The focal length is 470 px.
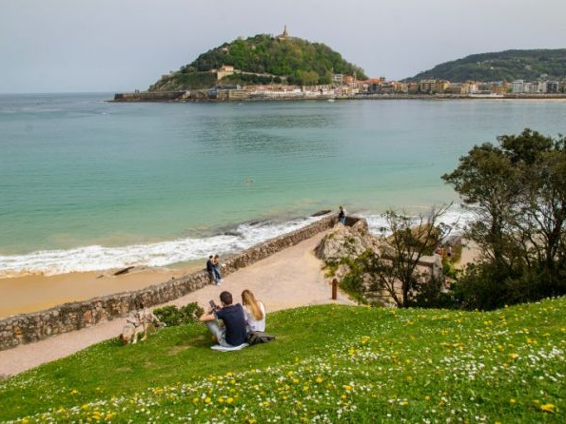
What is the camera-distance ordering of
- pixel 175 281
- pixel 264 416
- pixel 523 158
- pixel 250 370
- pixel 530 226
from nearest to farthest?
pixel 264 416 < pixel 250 370 < pixel 530 226 < pixel 175 281 < pixel 523 158

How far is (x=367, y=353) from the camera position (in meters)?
10.0

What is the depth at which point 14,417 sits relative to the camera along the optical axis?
946 centimetres

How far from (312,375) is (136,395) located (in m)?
3.44

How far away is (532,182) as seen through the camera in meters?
18.4

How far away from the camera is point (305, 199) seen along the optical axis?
4562 cm

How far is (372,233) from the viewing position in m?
34.0

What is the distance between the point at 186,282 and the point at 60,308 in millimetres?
5672

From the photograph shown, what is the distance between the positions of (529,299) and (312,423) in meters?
12.1

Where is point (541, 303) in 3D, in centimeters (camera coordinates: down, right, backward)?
(255, 718, -1285)

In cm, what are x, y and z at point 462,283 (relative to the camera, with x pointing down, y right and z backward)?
(280, 700, -1809)

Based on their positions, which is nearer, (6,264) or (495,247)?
(495,247)

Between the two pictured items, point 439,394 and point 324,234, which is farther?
point 324,234

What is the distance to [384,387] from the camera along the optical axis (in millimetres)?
7818

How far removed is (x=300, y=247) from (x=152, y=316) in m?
13.8

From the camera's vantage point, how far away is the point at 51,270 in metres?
28.4

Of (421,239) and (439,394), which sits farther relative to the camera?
(421,239)

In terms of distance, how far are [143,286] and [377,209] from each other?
78.4 ft

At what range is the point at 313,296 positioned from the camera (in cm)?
2196

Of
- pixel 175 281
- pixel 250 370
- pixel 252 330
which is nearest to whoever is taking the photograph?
pixel 250 370

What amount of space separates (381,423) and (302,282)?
16.8m

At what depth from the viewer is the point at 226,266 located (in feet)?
80.4

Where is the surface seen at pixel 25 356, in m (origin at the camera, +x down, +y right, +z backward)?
(5.13, -9.10, -16.72)
